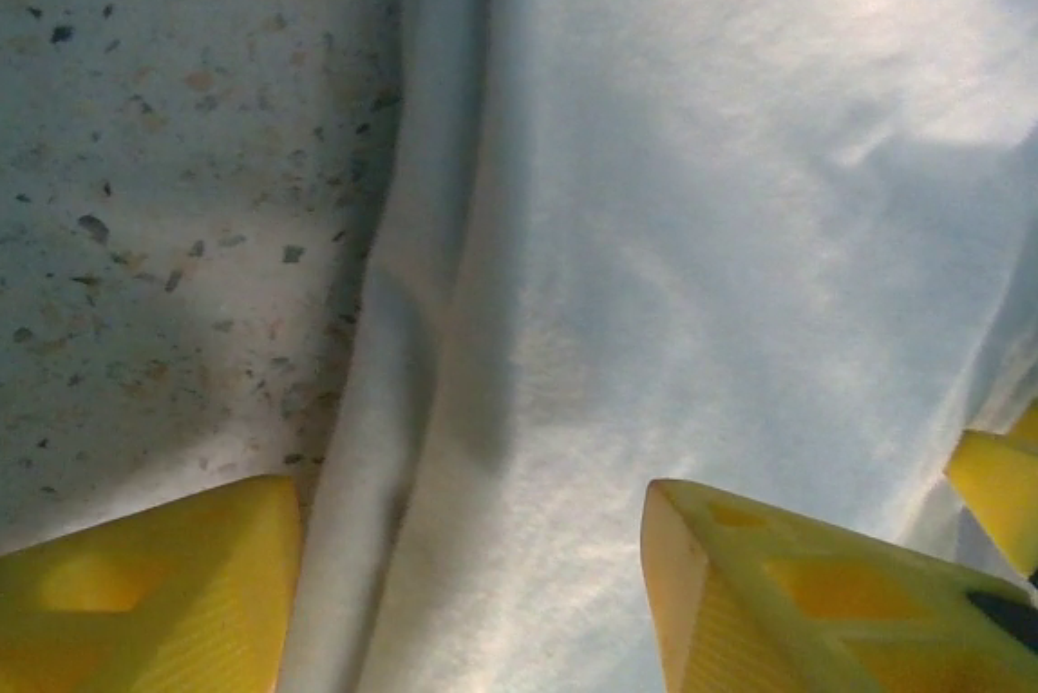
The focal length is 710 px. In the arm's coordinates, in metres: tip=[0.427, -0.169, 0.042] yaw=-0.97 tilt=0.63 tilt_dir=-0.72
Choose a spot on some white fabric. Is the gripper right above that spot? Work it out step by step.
White fabric: at (706, 236)
Spot straight below the gripper: (436, 485)
Gap right in the picture ≈ 0.064 m
Gap up in the picture ≈ 0.024 m
Picture right, in the arm's axes = (cos(yaw), sin(yaw)) = (cos(-0.97), sin(-0.97)) = (0.565, -0.825)
Picture up, in the arm's axes = (-sin(yaw), cos(yaw)) = (0.825, 0.565)
Move = gap right × picture right + gap up × picture up = 0.064 × (0.565, -0.825) + 0.024 × (0.825, 0.565) = (0.056, -0.039) m
Target = tip + move = (0.427, -0.169) + (0.056, -0.039) = (0.483, -0.208) m
Distance to move = √(0.056² + (-0.039)²) = 0.068 m
Lined up (within 0.02 m)? 0.068 ≥ 0.02, so no
